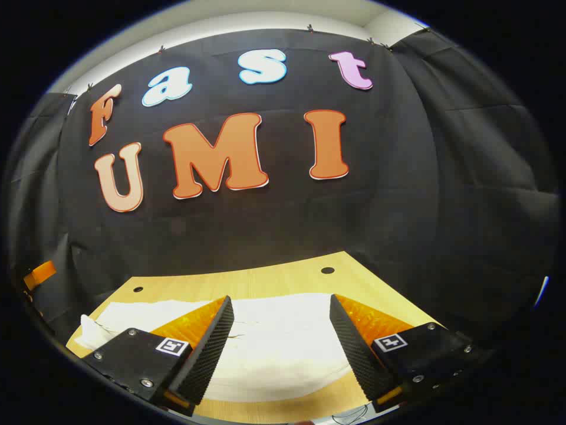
distance between the wooden table near (252, 280) and the spot at (374, 281) = 46 cm.
depth reading for the black cloth wall near (263, 230) = 73 cm.
lens-to-wooden table near (252, 280) distance = 68 cm.
